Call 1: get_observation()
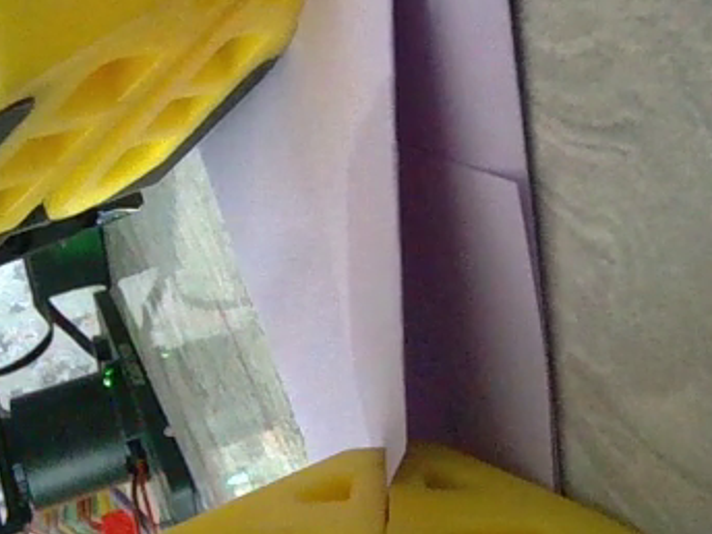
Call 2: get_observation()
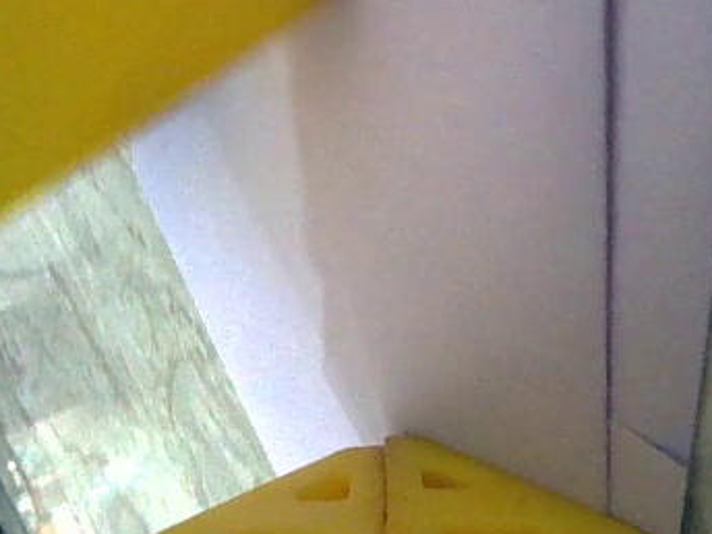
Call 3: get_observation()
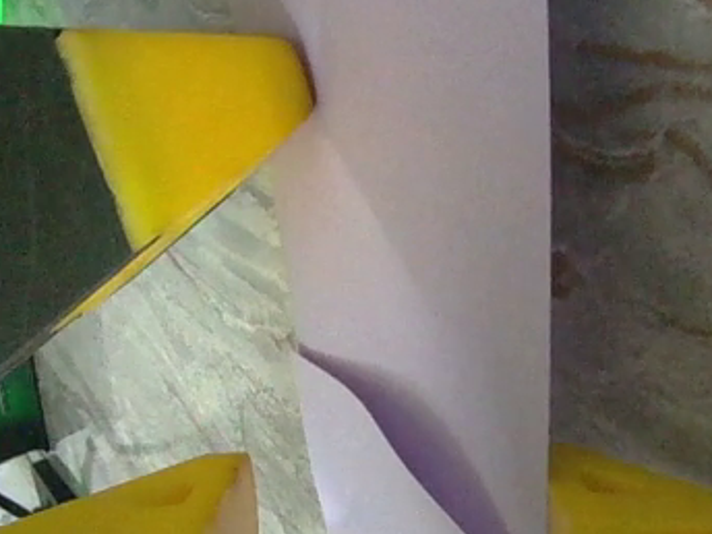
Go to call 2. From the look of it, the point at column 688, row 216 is 6.0 cm from the camera.
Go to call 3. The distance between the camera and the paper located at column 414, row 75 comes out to 11.3 cm.
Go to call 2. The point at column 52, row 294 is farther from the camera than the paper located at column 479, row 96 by 12.3 cm.
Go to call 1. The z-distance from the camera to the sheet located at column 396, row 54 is 8.2 cm.
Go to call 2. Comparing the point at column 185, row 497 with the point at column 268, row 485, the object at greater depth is the point at column 185, row 497.
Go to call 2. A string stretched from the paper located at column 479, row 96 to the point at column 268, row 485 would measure 4.4 cm.
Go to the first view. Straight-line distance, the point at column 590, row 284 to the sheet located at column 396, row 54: 3.2 cm.
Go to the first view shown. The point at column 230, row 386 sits 22.7 cm from the camera.
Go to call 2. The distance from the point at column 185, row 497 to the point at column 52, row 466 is 9.9 cm.
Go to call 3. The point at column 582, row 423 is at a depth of 11.2 cm.
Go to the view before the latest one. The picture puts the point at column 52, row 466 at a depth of 24.3 cm.
